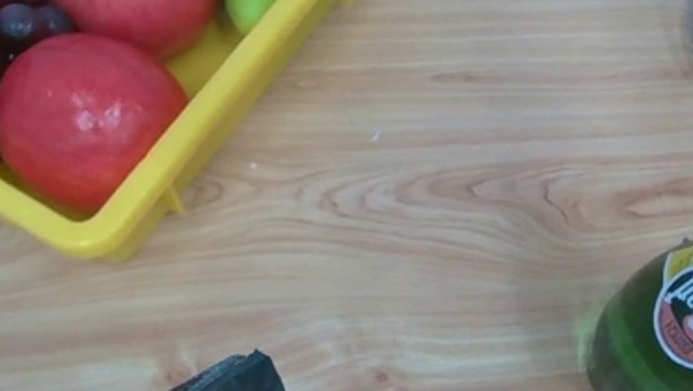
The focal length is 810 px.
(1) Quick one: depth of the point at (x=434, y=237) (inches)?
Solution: 16.1 in
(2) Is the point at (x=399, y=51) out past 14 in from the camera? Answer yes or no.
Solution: Yes
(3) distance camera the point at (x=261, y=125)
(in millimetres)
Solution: 438 mm
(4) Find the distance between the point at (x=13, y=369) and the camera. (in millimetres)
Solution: 386 mm
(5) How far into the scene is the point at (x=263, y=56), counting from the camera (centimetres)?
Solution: 38.6 cm
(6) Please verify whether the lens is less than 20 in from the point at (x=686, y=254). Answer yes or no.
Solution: Yes
